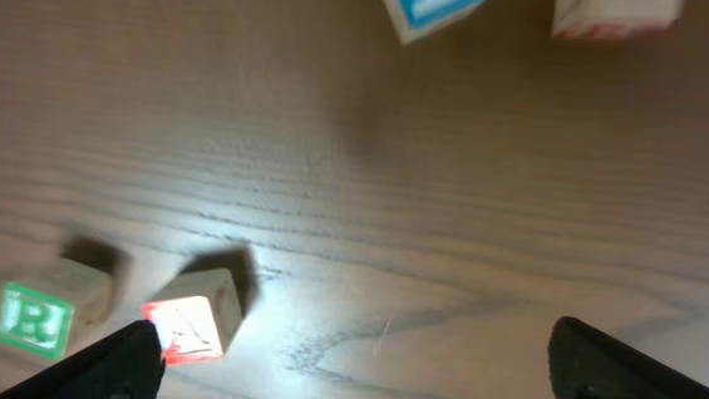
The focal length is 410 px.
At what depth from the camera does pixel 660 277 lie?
19.4 centimetres

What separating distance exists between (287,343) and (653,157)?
0.628 feet

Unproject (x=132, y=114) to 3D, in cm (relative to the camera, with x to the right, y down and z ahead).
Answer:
(-10.0, -3.8, 18.1)

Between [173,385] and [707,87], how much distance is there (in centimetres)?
28.8

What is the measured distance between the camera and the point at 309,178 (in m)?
0.186

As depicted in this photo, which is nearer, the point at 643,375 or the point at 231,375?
the point at 643,375

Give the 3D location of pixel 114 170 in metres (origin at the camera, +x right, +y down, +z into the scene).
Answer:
(-0.111, -0.014, 0.187)

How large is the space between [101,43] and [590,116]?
0.709ft

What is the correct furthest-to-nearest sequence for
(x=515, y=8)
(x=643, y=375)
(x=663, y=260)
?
(x=663, y=260) > (x=515, y=8) > (x=643, y=375)

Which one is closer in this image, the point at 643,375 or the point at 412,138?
the point at 643,375

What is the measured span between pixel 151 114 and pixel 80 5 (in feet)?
0.173

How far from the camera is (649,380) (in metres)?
0.063

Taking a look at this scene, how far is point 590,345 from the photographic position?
0.077 metres

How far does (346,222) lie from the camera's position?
19.1cm

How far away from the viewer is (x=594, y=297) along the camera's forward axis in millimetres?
197

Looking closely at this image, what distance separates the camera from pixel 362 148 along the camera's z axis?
18.3 cm

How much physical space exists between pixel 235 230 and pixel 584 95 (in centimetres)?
16.8

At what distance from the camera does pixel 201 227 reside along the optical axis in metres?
0.192

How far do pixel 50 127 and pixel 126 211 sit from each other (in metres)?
0.050

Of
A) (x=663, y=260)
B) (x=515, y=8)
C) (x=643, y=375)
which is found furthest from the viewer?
(x=663, y=260)

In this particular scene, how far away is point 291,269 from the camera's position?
196 mm

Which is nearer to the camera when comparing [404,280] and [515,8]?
[515,8]

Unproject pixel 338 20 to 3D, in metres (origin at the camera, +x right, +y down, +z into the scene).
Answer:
(-0.007, -0.075, 0.172)
